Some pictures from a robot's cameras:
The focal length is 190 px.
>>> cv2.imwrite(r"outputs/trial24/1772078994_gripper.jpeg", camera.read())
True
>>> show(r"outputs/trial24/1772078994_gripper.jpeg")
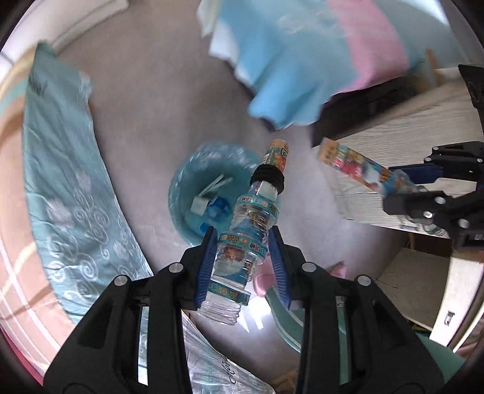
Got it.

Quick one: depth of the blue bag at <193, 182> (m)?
0.444 meters.

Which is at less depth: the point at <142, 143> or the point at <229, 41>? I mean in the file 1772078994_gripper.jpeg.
The point at <229, 41>.

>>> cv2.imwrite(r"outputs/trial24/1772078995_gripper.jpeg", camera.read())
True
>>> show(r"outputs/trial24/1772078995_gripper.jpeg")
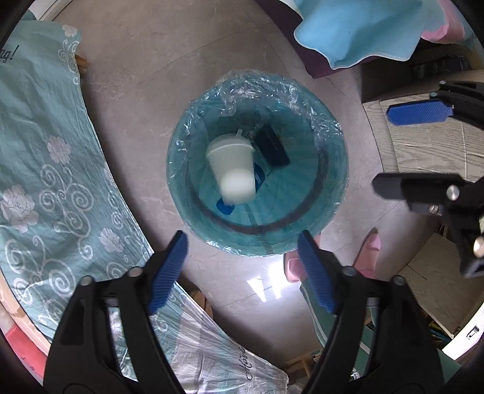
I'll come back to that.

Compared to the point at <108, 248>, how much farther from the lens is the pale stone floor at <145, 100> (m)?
0.144 meters.

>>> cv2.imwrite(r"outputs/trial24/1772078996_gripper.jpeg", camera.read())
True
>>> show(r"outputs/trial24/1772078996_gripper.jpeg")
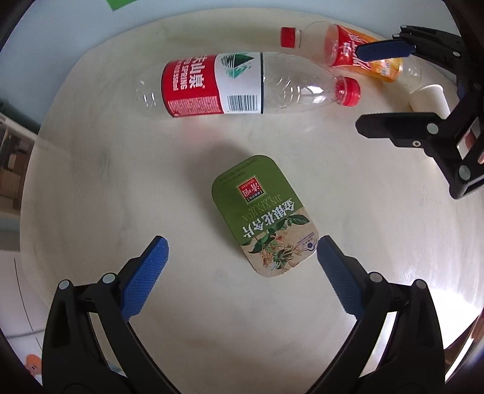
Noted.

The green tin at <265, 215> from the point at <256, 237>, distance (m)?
0.018 meters.

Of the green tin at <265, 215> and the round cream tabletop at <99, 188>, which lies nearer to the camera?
The green tin.

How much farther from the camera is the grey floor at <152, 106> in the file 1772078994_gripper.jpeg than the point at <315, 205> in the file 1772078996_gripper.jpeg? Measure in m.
0.405 meters.

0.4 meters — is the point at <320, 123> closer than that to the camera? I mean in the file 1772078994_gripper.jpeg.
No.

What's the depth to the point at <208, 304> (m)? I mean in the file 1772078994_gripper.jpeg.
0.085 meters.

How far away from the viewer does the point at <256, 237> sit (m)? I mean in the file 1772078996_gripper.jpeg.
0.141 meters.

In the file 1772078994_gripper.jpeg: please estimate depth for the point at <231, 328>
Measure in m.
0.622 meters.

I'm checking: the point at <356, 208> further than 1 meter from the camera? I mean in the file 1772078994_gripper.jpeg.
No.

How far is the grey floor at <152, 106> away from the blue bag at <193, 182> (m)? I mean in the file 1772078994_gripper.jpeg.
0.380 meters.

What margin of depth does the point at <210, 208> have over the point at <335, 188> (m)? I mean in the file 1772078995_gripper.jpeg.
0.055 meters.

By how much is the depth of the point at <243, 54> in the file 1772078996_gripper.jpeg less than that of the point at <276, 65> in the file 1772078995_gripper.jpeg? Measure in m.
0.269 meters.

